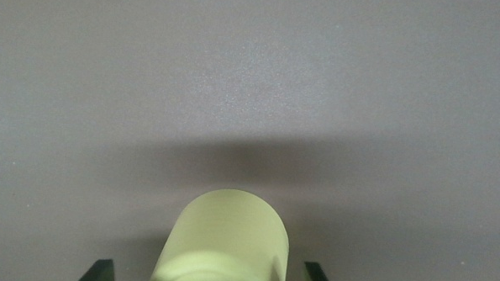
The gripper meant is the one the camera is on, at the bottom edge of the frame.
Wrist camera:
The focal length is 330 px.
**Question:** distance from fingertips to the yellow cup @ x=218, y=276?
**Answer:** Approximately 4.2 centimeters.

